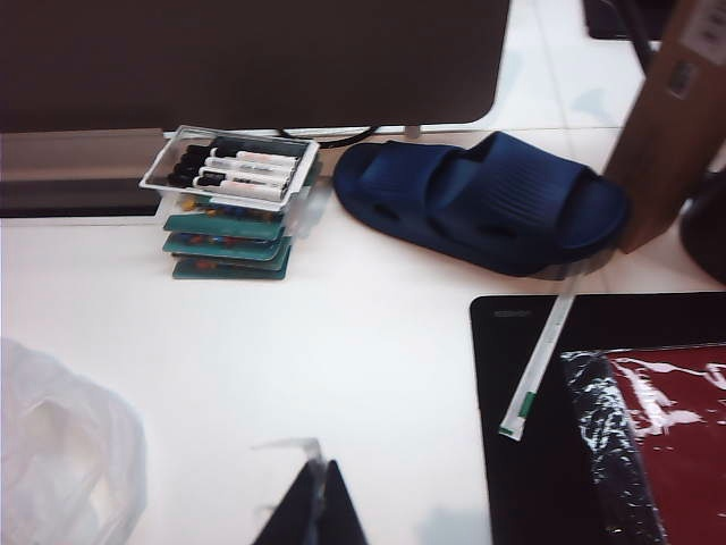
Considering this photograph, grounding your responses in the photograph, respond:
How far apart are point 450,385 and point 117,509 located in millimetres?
310

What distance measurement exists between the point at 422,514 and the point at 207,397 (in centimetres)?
22.6

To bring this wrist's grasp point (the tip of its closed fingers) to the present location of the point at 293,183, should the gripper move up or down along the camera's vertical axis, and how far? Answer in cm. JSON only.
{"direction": "up", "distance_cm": 12.8}

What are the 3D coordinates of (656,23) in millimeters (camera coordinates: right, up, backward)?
(445, 384, -803)

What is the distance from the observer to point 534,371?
1.572 feet

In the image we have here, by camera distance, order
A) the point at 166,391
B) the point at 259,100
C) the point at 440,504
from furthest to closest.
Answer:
the point at 259,100, the point at 166,391, the point at 440,504

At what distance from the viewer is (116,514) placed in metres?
0.438

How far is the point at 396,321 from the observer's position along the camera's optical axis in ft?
1.743

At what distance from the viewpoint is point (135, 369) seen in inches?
20.46

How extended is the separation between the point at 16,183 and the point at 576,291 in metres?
0.726

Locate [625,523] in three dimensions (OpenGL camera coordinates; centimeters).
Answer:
(20.0, -19.7, -40.4)

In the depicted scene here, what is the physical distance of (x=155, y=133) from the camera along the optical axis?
66.3 cm

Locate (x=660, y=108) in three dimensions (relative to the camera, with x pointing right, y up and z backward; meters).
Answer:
(0.252, 0.140, -0.448)

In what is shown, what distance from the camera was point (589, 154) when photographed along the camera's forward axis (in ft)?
2.150

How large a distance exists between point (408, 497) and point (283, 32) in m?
0.490

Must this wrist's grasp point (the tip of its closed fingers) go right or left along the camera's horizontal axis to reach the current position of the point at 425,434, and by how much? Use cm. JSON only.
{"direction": "right", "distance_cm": 5.9}

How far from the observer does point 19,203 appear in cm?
67.6

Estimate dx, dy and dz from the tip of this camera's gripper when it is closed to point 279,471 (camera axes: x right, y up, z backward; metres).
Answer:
(-0.069, -0.137, -0.354)

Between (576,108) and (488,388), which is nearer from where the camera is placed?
(488,388)

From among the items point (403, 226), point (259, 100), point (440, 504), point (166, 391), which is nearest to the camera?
point (440, 504)

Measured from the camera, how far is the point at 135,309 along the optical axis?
563mm

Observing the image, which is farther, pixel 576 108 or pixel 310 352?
pixel 576 108

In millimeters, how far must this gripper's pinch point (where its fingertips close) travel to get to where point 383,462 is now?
377

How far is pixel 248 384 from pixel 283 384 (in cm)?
3.3

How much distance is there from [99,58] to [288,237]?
0.309 meters

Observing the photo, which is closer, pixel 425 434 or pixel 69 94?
pixel 425 434

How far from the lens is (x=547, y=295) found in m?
0.533
